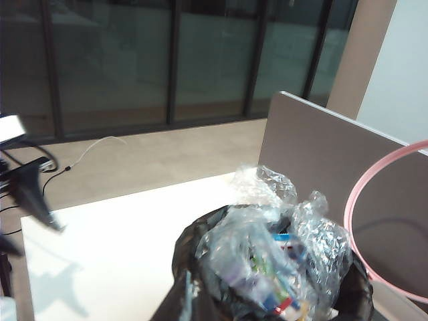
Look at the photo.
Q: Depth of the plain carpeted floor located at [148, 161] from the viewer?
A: The plain carpeted floor located at [148, 161] is at a depth of 262 cm.
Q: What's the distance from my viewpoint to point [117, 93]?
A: The camera sees point [117, 93] at a depth of 292 cm.
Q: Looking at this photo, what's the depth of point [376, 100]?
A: In this image, the depth of point [376, 100] is roughly 180 cm.
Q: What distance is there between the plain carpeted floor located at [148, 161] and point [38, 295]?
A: The distance from the plain carpeted floor located at [148, 161] to point [38, 295] is 205 cm.
